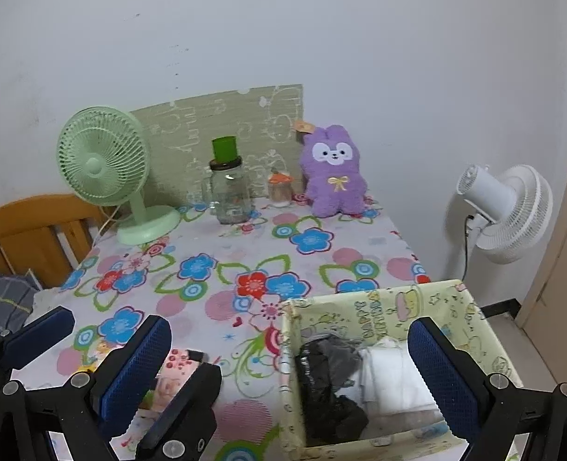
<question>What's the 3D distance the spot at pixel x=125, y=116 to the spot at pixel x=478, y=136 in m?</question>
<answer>0.894m</answer>
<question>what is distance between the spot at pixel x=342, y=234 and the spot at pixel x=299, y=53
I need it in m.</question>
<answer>0.425m</answer>
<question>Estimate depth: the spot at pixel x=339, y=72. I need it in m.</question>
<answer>0.598m</answer>
